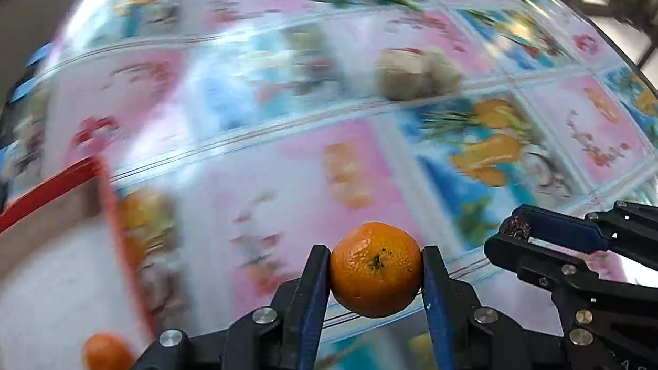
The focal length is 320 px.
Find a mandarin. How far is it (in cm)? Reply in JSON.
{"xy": [377, 268], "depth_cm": 10.4}
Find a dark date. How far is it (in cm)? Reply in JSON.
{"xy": [517, 226], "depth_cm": 16.2}
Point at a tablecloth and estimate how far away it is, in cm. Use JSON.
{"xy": [274, 157], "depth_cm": 22.5}
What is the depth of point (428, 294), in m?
0.099
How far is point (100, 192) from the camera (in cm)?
18.3
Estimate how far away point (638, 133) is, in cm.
29.4
